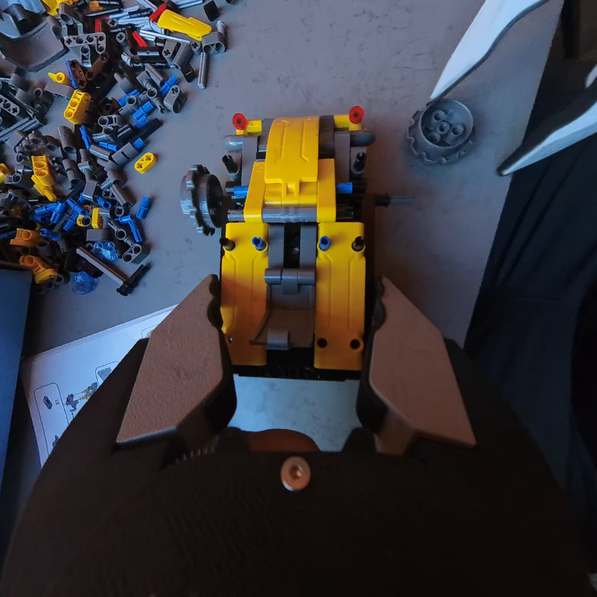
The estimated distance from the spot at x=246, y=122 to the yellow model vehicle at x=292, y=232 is 7.3 centimetres.
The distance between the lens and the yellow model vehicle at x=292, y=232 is 12.8 centimetres.
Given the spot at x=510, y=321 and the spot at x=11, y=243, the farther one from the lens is the spot at x=510, y=321.
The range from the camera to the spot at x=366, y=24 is 17.0 centimetres.
